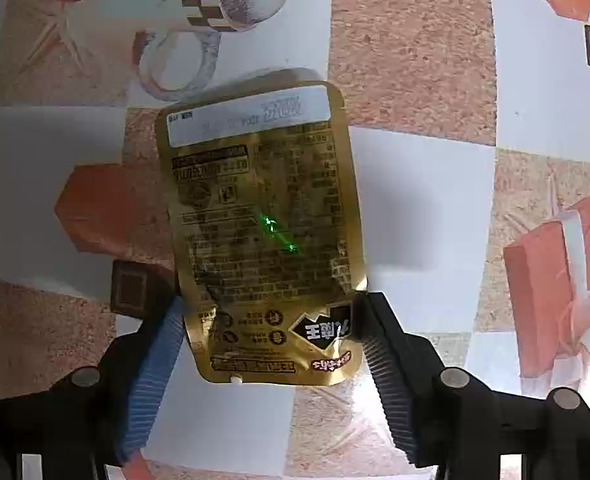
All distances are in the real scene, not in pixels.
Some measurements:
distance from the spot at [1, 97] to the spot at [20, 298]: 78 mm.
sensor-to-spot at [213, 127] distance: 109 mm.
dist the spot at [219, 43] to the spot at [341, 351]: 104 mm.
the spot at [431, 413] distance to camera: 70 mm.
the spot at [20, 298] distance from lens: 124 mm.
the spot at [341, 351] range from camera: 115 mm.
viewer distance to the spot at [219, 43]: 116 mm.
